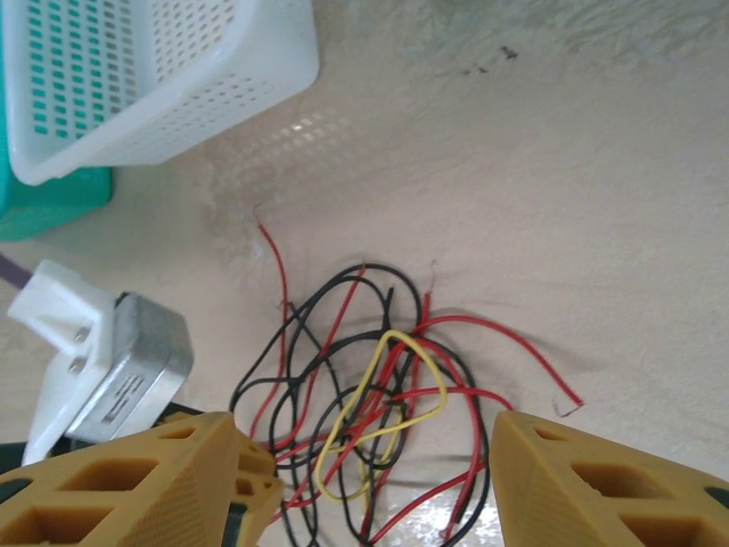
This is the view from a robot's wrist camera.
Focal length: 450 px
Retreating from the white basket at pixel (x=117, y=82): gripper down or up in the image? down
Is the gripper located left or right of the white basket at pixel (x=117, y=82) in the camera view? right
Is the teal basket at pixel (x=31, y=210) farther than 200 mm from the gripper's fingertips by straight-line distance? yes
